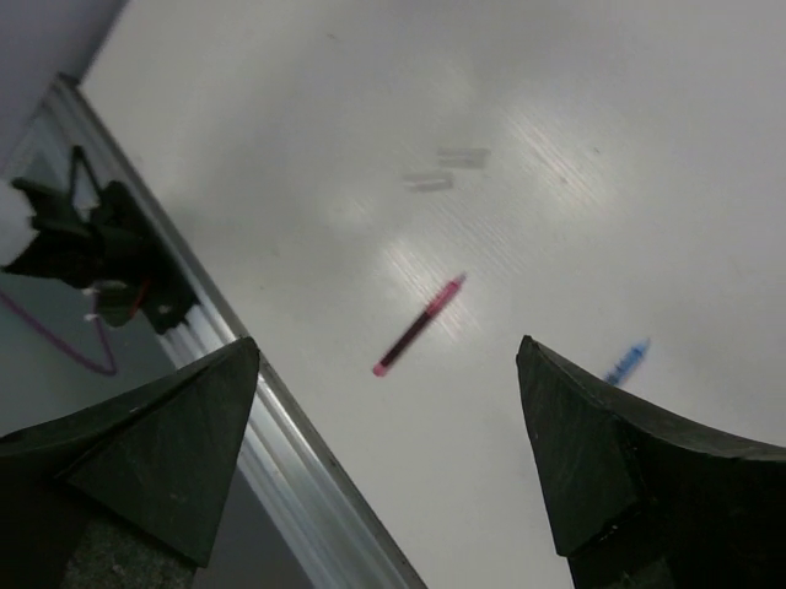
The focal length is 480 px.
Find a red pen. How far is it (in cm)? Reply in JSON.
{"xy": [451, 288], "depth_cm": 41.0}
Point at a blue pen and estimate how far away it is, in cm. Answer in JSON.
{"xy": [634, 356], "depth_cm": 35.2}
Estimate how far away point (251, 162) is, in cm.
50.5
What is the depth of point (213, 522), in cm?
11.7
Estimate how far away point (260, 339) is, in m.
0.500
